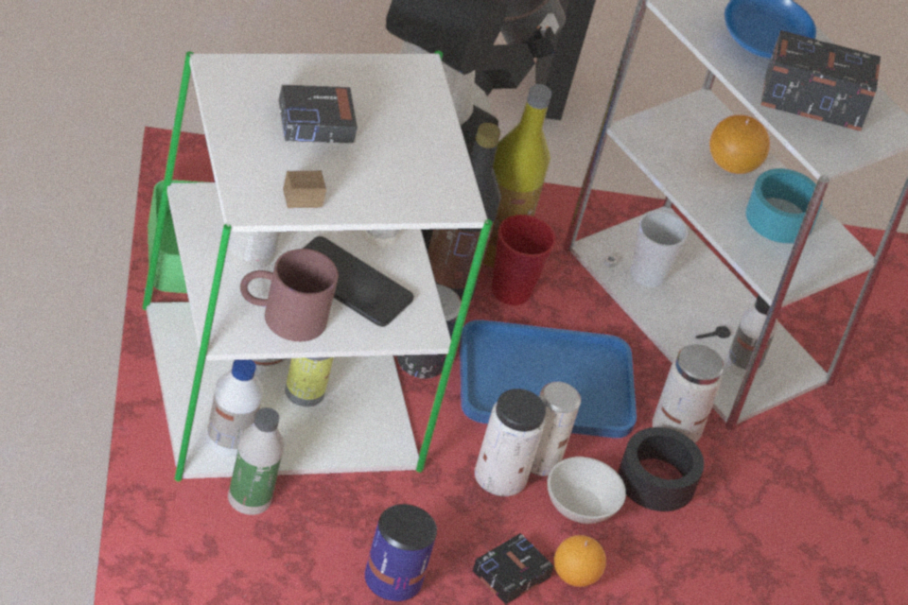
<question>What is the true 3D distance from the can at pixel 555,425 to the key at pixel 717,332 in m? Tell me briefly.</question>
<answer>roughly 0.40m</answer>
<question>Report the depth value at the spot at 159,44. Report lengths in m. Tell me briefly.</question>
<answer>Depth: 5.73m.</answer>
<question>i need the depth for the spot at 211,124
Report lengths in m. Tell me briefly.</question>
<answer>About 3.84m from the camera.</answer>
<question>Find the depth of the can at pixel 555,425. Report lengths in m. Tell me briefly.</question>
<answer>4.10m from the camera.</answer>
<question>From the camera, how far is the key at pixel 717,332 in m? Tell me briefly.</question>
<answer>Estimated at 4.40m.</answer>
<question>dist the bottle at pixel 749,337 to the box at pixel 821,80 in m? Tell me briefly.</question>
<answer>Best guess: 0.45m.</answer>
<question>If I'm looking through this camera, how far away is the bottle at pixel 749,337 in m? Tell me briefly.</question>
<answer>Close to 4.30m.</answer>
<question>I want the one farther from the camera, the box at pixel 821,80 or the spot at 602,99. Tell me briefly.</question>
<answer>The spot at 602,99.</answer>
